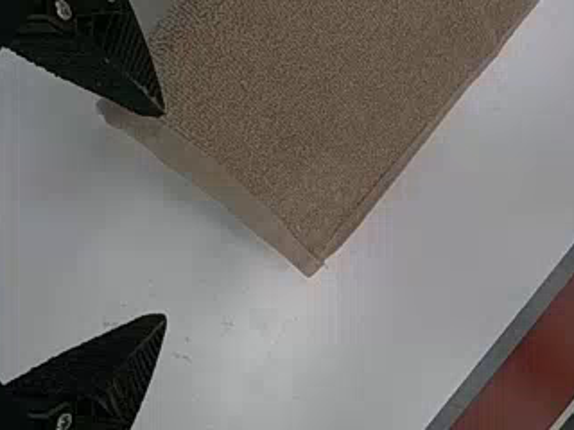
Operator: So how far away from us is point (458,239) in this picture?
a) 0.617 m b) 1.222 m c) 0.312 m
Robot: c
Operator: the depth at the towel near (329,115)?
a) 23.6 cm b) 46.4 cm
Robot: a
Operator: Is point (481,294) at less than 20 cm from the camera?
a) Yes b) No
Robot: b
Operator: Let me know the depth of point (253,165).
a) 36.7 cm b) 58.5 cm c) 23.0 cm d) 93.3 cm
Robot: c
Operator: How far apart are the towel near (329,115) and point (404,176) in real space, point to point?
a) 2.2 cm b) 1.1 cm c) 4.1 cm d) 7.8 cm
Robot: d
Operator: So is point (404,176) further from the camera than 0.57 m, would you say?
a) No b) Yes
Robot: a
